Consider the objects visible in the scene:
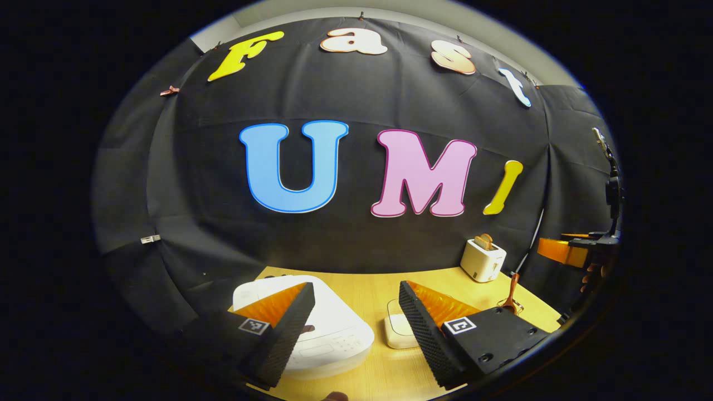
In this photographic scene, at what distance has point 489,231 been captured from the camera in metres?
0.647

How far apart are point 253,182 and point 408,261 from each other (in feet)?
2.180

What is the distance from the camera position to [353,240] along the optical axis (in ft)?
2.017

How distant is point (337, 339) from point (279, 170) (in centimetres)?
50.3

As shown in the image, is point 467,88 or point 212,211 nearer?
point 467,88

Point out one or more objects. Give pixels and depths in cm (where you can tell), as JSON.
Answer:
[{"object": "wooden table", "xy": [367, 292], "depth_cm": 59.6}, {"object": "white toaster", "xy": [483, 259], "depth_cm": 56.6}, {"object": "white rice cooker", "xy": [334, 340]}, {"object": "chopstick holder", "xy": [515, 307]}]

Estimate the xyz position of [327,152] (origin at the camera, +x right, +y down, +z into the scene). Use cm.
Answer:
(-8.1, -17.4, 48.2)

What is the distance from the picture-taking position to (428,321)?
2.98 inches

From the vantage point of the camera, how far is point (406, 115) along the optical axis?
0.457 m

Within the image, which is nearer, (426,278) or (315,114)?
(315,114)

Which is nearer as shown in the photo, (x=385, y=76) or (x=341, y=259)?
(x=385, y=76)

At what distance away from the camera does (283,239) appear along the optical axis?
0.593 meters

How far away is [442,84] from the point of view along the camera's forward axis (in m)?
0.417

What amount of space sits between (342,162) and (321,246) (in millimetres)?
338

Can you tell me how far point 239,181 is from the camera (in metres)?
0.486

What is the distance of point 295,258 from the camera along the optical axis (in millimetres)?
642

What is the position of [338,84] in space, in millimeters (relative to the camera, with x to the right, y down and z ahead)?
(-50, -411, 417)

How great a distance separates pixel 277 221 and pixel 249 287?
27.5cm
